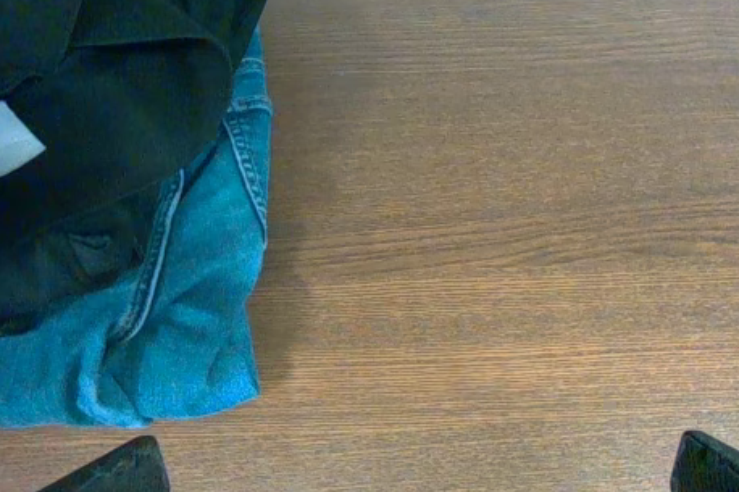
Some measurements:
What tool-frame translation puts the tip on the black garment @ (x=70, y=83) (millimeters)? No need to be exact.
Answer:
left: 158 millimeters; up: 48 millimeters; forward: 175 millimeters
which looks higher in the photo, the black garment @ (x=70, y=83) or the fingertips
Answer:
the black garment @ (x=70, y=83)
